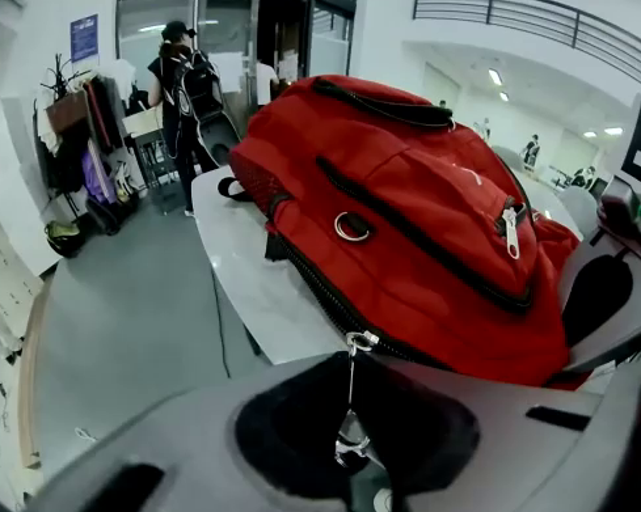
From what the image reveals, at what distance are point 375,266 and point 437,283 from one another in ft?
0.151

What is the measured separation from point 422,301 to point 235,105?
3278mm

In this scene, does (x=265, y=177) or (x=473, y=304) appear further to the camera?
(x=265, y=177)

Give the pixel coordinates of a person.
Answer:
(171, 70)

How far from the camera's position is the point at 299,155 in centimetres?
16.6

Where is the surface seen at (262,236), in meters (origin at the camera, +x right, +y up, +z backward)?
(-0.056, 0.019, -0.192)

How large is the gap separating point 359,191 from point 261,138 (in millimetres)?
136

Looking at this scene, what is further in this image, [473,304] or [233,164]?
[233,164]

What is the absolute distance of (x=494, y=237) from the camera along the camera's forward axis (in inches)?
4.38

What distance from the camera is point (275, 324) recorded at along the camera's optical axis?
13.2cm

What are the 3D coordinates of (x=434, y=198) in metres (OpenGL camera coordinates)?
(0.081, 0.042, -0.126)

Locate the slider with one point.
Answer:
(359,339)

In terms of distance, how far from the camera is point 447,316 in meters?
0.112

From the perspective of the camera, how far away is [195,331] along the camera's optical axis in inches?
36.21

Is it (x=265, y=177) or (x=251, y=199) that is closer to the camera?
(x=265, y=177)

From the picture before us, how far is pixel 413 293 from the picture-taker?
12.3 cm

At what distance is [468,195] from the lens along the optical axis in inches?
4.69

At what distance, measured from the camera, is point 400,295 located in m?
0.124

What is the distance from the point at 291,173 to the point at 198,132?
1.498m
